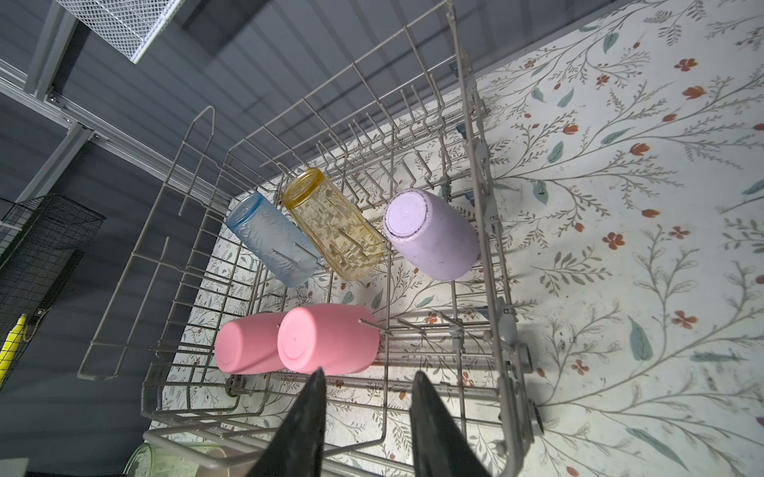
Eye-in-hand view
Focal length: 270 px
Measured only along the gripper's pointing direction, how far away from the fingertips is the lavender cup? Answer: approx. 152 mm
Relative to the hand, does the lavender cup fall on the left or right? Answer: right
